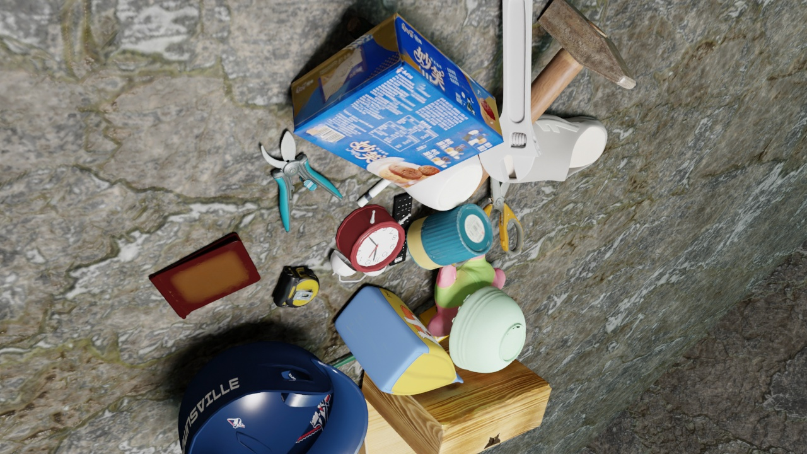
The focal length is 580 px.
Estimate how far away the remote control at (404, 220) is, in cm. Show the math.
Edges: (403, 193), (397, 264)
Real span across the line of sight: about 11.0 cm
Span in pixels = sqrt((403 - 397)^2 + (264 - 193)^2) = 71 px
Distance = focal length * real span / span in pixels = 580 * 11.0 / 71 = 89.9 cm
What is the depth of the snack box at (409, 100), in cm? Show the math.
Edges: (307, 140), (442, 52)
Real span across the line of sight: about 18.5 cm
Span in pixels = sqrt((442 - 307)^2 + (140 - 52)^2) = 161 px
Distance = focal length * real span / span in pixels = 580 * 18.5 / 161 = 66.6 cm
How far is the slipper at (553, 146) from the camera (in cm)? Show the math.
Edges: (499, 180), (598, 120)
Real span across the line of sight: about 18.7 cm
Span in pixels = sqrt((598 - 499)^2 + (180 - 120)^2) = 116 px
Distance = focal length * real span / span in pixels = 580 * 18.7 / 116 = 93.5 cm
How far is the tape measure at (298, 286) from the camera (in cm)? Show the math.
Edges: (273, 289), (319, 289)
Real span across the line of sight: about 6.5 cm
Span in pixels = 319 - 273 = 46 px
Distance = focal length * real span / span in pixels = 580 * 6.5 / 46 = 82.0 cm
